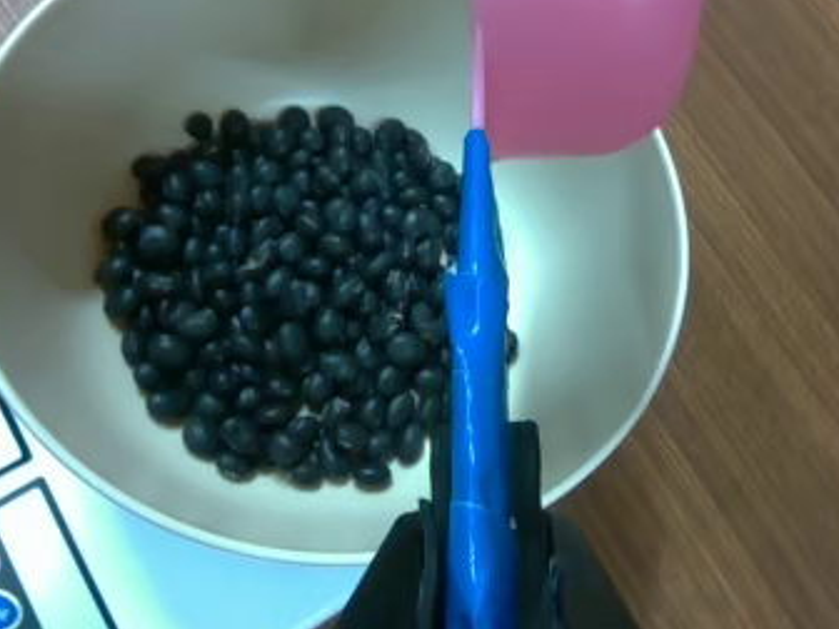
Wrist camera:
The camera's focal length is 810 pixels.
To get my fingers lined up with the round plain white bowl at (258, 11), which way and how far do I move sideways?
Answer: 6.8 centimeters to the left.
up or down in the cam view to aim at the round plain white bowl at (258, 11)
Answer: Up.
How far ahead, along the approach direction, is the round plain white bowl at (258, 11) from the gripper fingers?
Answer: About 16.7 centimeters.
